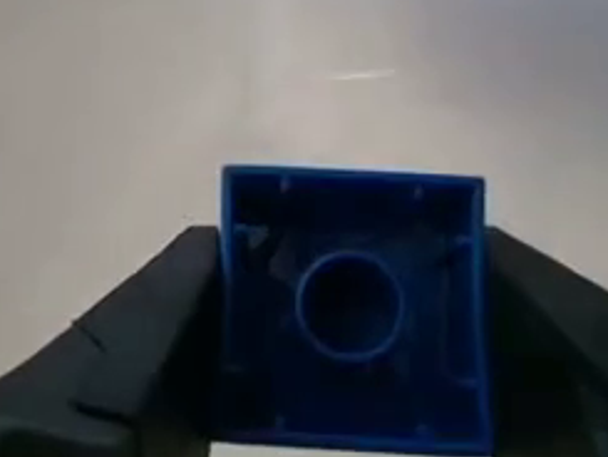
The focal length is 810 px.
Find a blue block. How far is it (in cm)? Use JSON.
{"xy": [353, 309], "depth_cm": 9.7}
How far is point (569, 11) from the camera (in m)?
0.303
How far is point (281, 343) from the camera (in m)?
0.093
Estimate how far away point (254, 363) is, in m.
0.093
